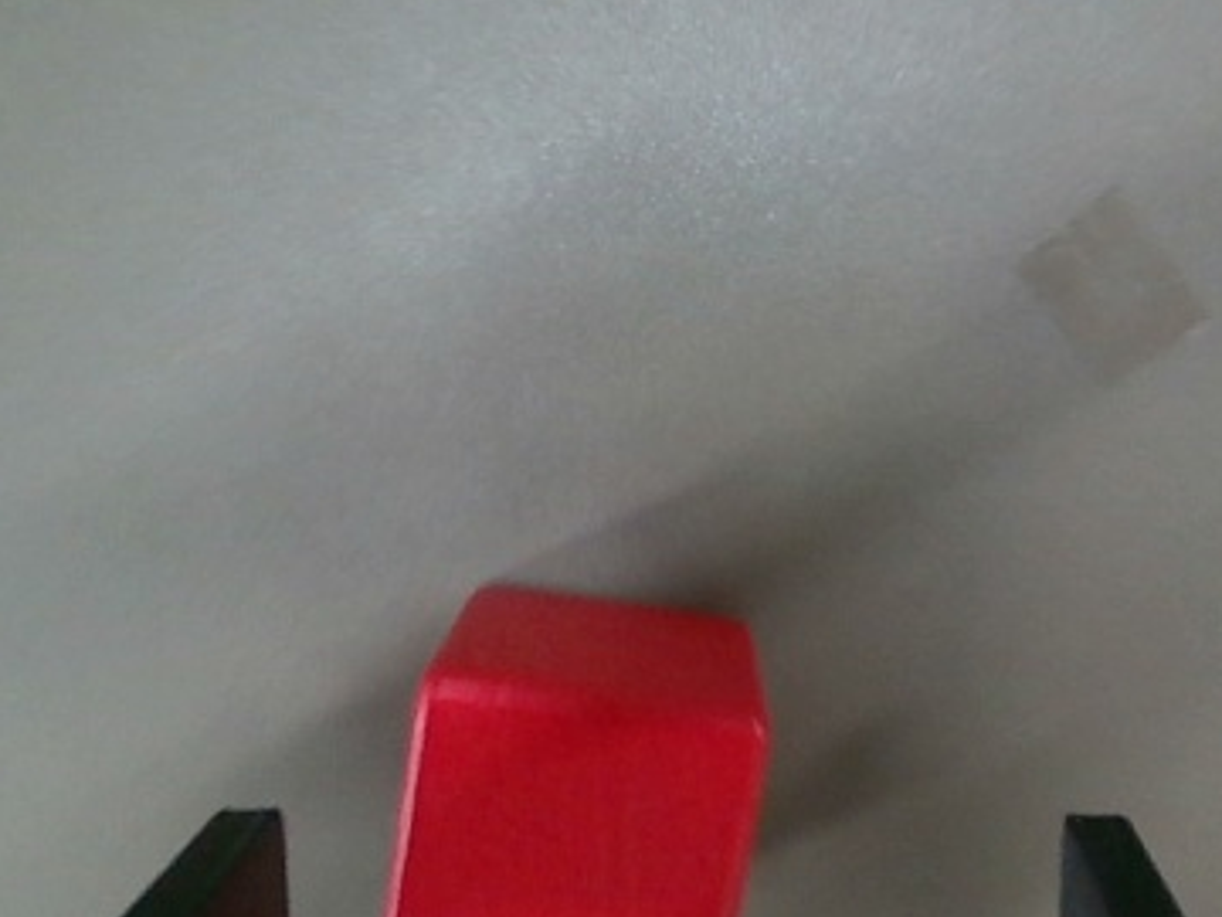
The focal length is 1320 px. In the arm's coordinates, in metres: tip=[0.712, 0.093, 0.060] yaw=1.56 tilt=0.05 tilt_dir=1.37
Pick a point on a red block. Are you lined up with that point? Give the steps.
Red block: pixel (588, 742)
Where the gripper would land: (680, 776)
Error right in the picture ≈ -0.013 m
Error up in the picture ≈ 0.005 m
Picture right, in the arm's axes = (cos(yaw), sin(yaw)) = (cos(1.56), sin(1.56)) = (0.011, 1.000)
Picture up, in the arm's axes = (-sin(yaw), cos(yaw)) = (-1.000, 0.011)
Move = error right × picture right + error up × picture up = -0.013 × (0.011, 1.000) + 0.005 × (-1.000, 0.011) = (-0.005, -0.013) m
Goal = tip + move = (0.712, 0.093) + (-0.005, -0.013) = (0.707, 0.080) m
Length of the move = √((-0.005)² + (-0.013)²) = 0.014 m
Lined up (within 0.02 m)? 0.014 < 0.02, so yes
